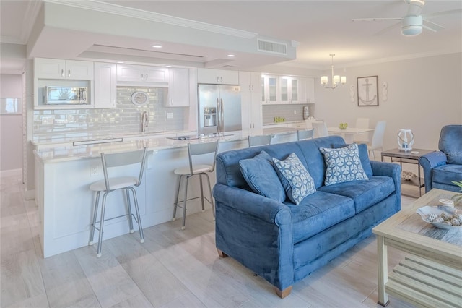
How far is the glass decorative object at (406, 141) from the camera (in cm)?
470.3
